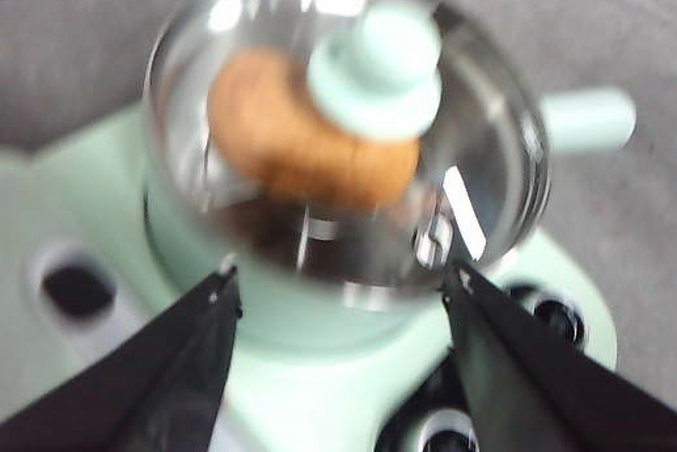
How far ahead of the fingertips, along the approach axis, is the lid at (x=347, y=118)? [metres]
0.084
